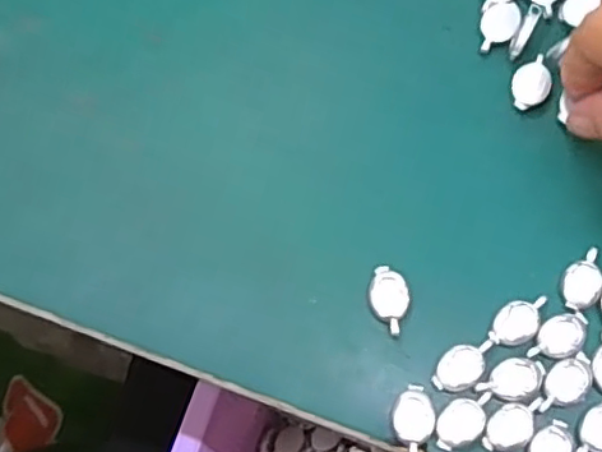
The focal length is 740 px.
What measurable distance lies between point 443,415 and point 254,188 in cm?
10.2

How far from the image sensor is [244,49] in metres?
0.29

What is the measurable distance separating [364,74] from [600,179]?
96mm

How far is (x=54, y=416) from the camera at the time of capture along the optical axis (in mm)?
792

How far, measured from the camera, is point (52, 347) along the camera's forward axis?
0.77 meters

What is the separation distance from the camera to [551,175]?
10.31 inches

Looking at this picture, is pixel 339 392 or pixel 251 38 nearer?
pixel 339 392

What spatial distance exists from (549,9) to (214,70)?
0.427 feet

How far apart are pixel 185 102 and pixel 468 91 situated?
105 mm

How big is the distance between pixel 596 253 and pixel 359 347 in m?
0.09

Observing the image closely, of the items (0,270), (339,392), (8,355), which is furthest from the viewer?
(8,355)

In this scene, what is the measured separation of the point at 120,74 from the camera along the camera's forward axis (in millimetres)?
286

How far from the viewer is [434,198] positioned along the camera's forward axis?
0.860 feet

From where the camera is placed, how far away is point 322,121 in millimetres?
274

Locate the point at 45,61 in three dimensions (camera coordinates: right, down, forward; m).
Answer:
(-0.093, -0.060, 0.290)

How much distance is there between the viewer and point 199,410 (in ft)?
1.15

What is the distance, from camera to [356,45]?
0.29 m

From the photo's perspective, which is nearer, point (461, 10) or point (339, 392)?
point (339, 392)

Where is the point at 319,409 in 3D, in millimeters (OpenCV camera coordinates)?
(6, 60, 241)

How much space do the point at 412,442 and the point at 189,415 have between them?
14.8 centimetres

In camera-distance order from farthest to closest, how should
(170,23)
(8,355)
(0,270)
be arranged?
(8,355) → (170,23) → (0,270)

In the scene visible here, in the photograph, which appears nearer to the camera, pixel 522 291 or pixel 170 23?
pixel 522 291

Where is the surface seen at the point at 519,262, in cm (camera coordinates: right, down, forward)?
(7.6, 1.3, 25.0)
